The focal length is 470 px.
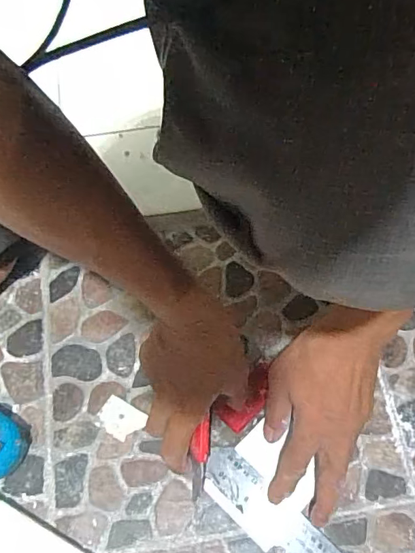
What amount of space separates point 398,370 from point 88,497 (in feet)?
1.064

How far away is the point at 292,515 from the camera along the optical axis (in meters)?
0.398

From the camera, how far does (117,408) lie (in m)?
0.455

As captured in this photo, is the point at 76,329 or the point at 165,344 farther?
the point at 76,329

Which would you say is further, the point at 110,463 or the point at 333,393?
the point at 110,463

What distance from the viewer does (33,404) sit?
1.510ft

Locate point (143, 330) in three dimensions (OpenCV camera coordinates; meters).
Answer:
(-0.067, 0.058, 0.491)

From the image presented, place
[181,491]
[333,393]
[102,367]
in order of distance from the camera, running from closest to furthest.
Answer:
[333,393] < [181,491] < [102,367]

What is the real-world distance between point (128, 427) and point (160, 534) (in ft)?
0.329

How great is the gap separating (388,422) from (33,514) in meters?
0.343

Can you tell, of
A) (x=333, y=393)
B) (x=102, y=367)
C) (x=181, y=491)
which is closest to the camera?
(x=333, y=393)

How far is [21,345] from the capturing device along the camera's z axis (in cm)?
48.9

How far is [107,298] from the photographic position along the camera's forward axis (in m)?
0.505

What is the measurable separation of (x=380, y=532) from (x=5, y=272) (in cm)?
44.2

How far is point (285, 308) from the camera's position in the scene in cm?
49.1

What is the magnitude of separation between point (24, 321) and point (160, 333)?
0.197 meters

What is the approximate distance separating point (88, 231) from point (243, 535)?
0.298 metres

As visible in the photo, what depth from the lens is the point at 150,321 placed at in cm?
49.4

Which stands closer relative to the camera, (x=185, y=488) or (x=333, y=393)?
(x=333, y=393)

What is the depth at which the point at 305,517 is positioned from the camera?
0.396 metres

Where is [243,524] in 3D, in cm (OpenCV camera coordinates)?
(3.1, 21.9, 39.8)

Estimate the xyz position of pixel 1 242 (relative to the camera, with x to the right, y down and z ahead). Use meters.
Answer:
(-0.192, -0.030, 0.447)

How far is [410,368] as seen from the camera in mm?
460
